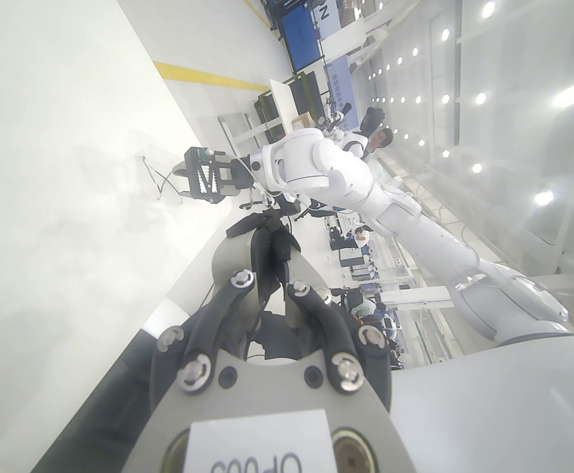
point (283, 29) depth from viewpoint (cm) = 426.3
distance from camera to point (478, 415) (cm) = 23.2
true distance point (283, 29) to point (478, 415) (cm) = 610.7
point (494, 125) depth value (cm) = 366.4
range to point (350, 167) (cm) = 34.3
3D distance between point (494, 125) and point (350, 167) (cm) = 545.1
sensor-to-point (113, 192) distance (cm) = 33.1
